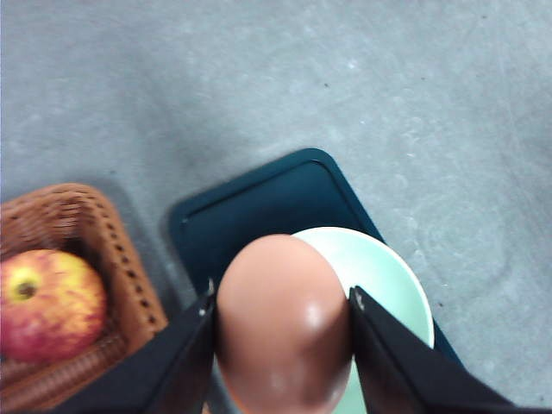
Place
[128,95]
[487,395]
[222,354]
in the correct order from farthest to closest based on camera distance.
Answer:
[128,95] → [222,354] → [487,395]

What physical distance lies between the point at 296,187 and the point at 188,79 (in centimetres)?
15.5

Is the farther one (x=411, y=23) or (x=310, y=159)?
(x=411, y=23)

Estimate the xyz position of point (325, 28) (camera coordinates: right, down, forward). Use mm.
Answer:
(43, -198, 436)

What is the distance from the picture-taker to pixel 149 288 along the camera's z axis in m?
0.259

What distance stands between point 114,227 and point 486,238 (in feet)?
1.058

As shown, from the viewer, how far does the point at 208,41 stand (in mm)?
411

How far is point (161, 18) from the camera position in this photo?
1.361 ft

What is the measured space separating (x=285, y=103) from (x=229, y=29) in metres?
0.107

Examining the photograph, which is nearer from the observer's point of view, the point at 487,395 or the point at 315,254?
the point at 487,395

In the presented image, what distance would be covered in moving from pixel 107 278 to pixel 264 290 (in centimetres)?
21.6

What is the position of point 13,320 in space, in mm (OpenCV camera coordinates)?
(-156, 65, 224)

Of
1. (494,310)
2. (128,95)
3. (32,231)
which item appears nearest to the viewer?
(32,231)

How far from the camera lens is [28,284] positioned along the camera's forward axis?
0.237 m

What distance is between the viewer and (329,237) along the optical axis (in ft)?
0.965

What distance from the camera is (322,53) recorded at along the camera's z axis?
1.387 ft

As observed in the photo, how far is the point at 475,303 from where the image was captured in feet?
1.139

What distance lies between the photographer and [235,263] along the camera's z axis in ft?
0.392

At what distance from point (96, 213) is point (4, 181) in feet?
0.422

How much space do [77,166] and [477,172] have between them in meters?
0.378

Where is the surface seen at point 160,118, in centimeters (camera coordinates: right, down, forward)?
(-12.0, -8.3, 37.2)

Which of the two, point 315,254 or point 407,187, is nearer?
point 315,254

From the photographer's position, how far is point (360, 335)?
10.4cm
